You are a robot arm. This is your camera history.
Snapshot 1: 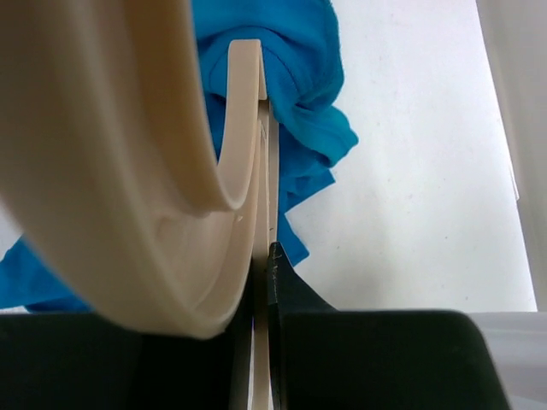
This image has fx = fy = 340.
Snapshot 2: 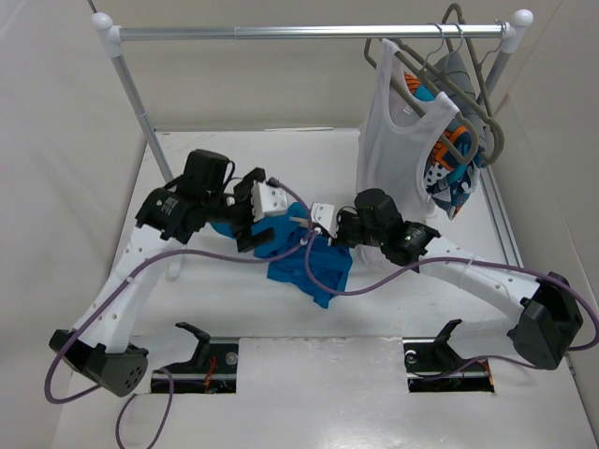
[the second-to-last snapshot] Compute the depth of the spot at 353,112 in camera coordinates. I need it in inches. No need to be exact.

~15 in

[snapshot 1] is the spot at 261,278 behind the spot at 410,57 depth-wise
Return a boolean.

False

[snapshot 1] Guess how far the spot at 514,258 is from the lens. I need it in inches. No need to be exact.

~19 in

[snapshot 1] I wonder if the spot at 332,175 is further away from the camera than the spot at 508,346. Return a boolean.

True

